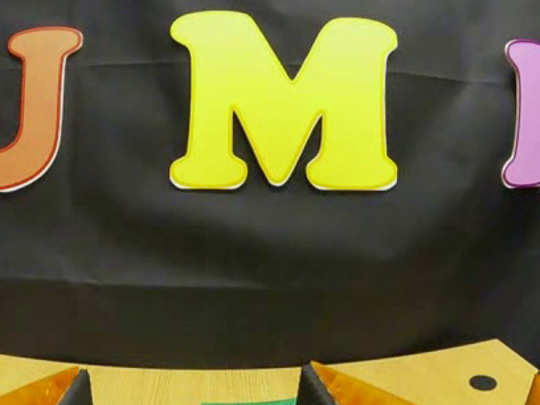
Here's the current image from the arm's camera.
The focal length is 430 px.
Guess how far the light wooden tabletop located at <416, 379> is from the lens. No need to be exact. -> about 61 centimeters
Give me the range from the camera to the surface at <261, 66>. No need to be exact. -> about 60 centimeters
If I'm looking through this camera, how far away is the surface at <170, 213>? No need to be exact. -> about 59 centimeters
How far off is the surface at <134, 69> from whoever took this picture? No need to be exact. -> about 58 centimeters
Give the depth of the surface at <314, 400> relative to the camera. No need to be exact. -> about 13 centimeters
How much distance separates the camera from the surface at <221, 76>? No need to be exact. -> about 59 centimeters
